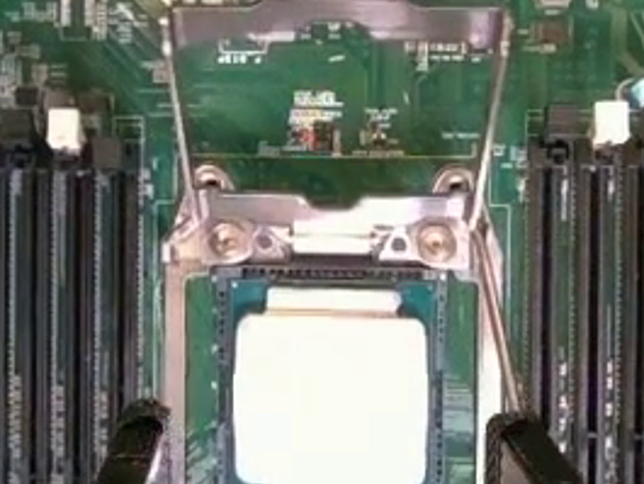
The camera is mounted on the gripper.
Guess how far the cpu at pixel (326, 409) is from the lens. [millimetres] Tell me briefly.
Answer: Roughly 214 mm.
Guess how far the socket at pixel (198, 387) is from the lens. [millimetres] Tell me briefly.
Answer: Depth: 221 mm.
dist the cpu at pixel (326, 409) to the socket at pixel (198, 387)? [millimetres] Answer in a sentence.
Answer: The distance is about 30 mm.
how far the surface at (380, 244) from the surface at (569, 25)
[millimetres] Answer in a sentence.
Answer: It's about 65 mm.
